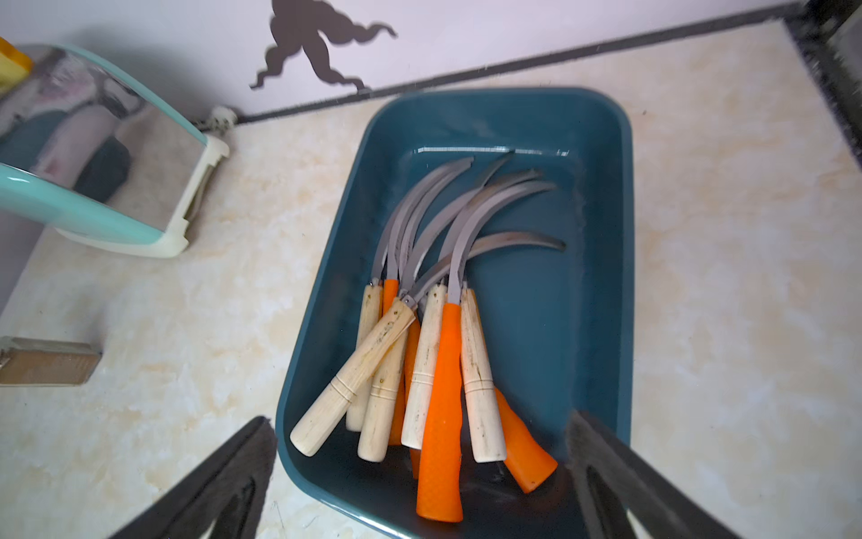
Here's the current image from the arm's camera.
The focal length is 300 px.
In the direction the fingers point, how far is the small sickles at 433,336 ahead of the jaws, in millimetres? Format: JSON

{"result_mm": 150}

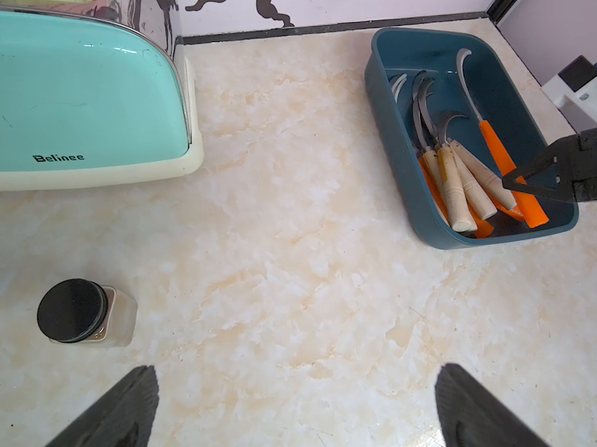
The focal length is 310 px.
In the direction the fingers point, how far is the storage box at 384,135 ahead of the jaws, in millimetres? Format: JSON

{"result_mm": 418}

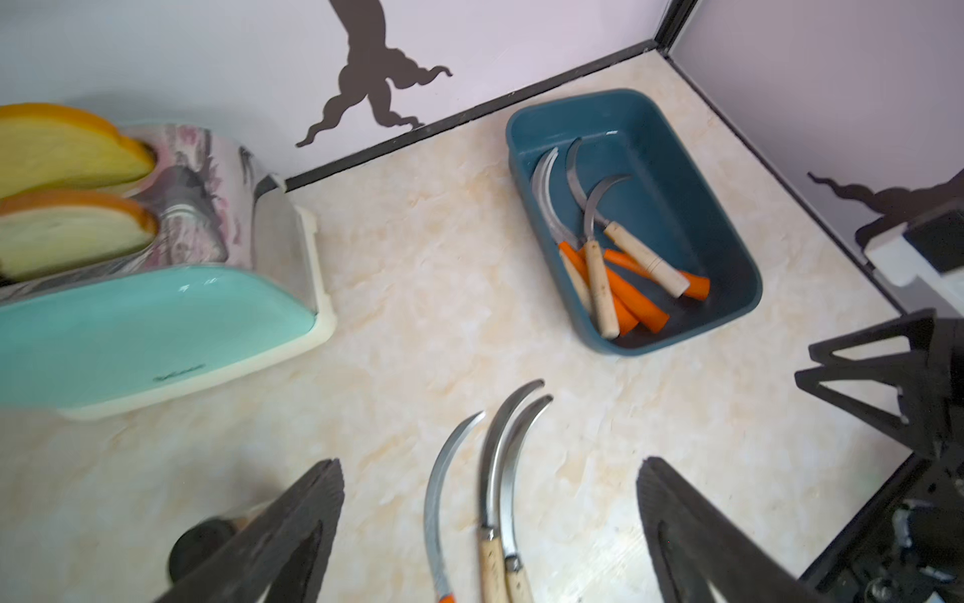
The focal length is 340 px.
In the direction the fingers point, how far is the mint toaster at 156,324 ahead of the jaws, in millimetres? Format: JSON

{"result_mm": 148}

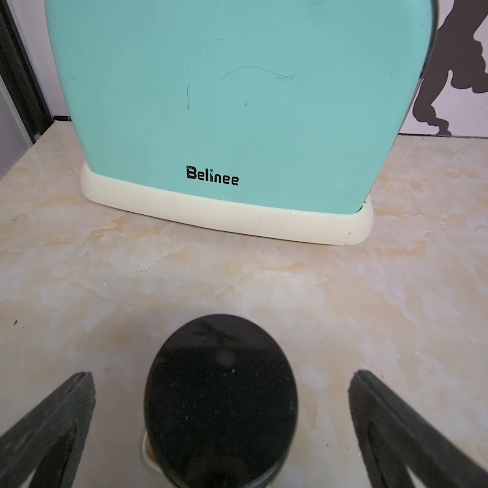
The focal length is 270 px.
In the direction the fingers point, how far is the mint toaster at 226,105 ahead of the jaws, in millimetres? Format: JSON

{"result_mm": 128}

